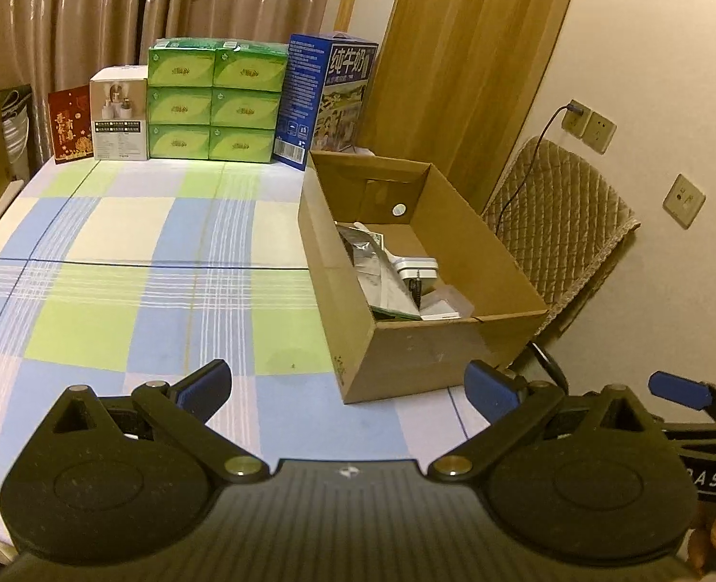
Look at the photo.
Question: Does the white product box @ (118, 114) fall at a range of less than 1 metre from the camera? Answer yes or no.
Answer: Yes.

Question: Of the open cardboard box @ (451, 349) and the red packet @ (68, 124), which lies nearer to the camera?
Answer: open cardboard box

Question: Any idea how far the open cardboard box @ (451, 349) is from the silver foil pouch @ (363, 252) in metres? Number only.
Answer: 0.147

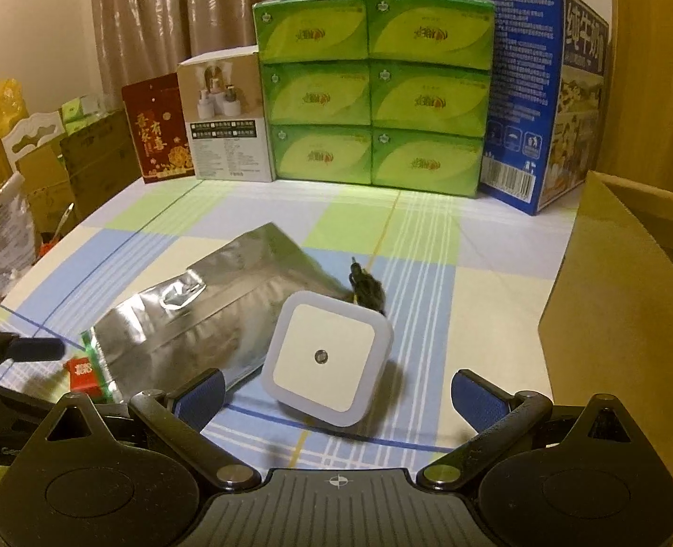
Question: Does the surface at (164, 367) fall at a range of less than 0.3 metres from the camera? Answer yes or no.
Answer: Yes.

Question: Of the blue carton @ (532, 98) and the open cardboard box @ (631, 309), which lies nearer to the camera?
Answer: open cardboard box

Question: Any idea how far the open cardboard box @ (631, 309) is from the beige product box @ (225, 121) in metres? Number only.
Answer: 0.467

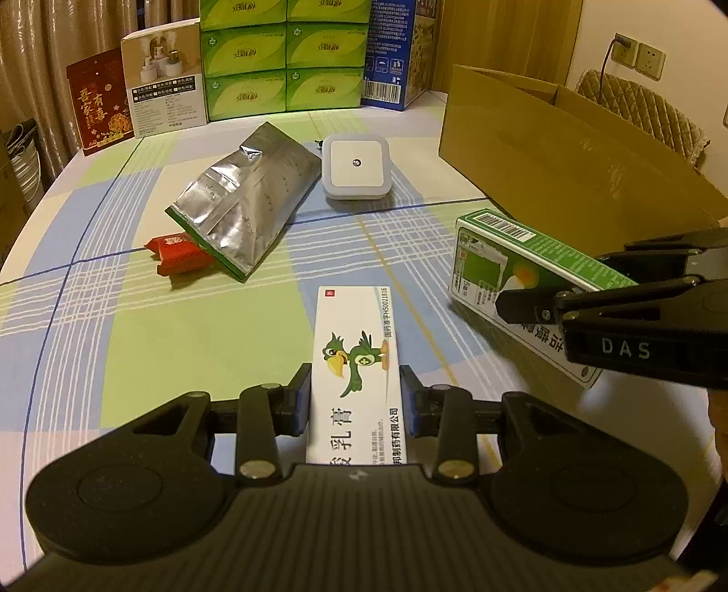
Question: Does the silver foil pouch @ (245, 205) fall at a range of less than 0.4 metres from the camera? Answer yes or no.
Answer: Yes.

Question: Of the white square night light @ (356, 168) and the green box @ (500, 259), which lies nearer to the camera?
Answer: green box

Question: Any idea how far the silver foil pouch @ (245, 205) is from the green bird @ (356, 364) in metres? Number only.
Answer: 0.171

